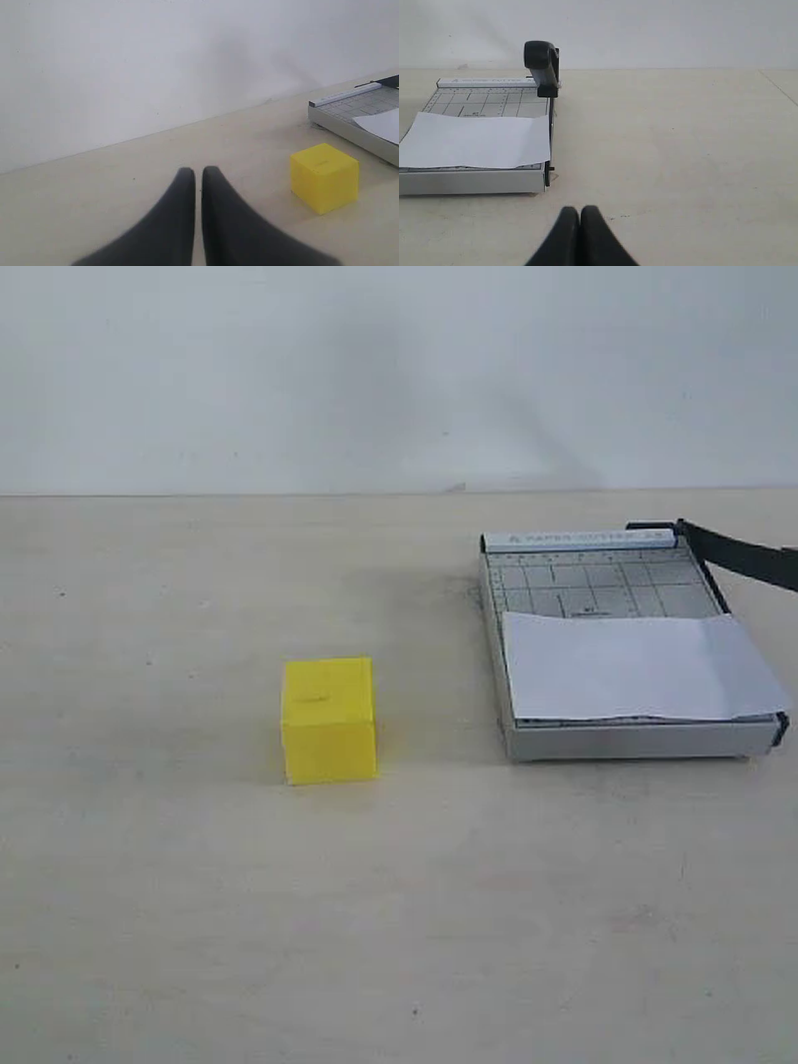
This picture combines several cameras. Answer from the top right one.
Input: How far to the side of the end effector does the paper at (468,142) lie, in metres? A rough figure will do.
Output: Left: 0.13 metres
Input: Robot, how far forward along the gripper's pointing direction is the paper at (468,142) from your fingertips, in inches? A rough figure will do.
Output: 11 inches
